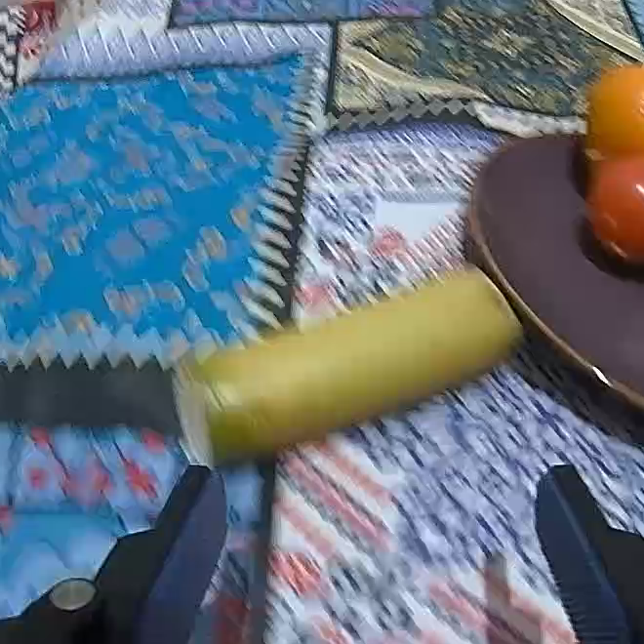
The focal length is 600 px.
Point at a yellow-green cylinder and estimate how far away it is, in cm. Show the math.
Location: (293, 386)
Endpoints: (331, 318), (365, 420)
Span in pixels = √((365 − 331)² + (420 − 318)²) = 108 px
Actual span ≈ 3.3 cm
Distance from the camera = focal length × actual span ÷ span in pixels = 600 × 3.3 ÷ 108 = 18.3 cm
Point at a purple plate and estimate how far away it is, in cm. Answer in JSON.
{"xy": [618, 321], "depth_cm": 22.6}
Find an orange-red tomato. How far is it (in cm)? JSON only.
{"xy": [639, 197], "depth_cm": 22.3}
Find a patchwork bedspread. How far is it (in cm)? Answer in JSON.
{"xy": [255, 105], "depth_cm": 33.5}
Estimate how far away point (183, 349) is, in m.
0.207
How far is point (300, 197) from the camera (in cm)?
25.5
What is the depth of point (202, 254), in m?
0.234
